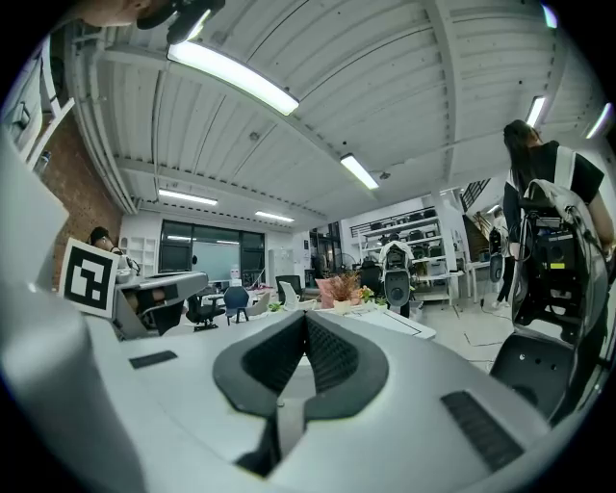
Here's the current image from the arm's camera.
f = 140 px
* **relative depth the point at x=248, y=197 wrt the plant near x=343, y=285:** 2.16 metres
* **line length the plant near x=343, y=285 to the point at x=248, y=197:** 2.86 metres
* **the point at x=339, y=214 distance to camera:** 4.54 metres
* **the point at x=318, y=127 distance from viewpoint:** 1.64 metres
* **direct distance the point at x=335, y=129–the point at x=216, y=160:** 1.91 metres
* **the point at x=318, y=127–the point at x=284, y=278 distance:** 2.48 metres
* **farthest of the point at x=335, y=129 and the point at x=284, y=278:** The point at x=284, y=278
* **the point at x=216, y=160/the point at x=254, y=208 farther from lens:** The point at x=254, y=208
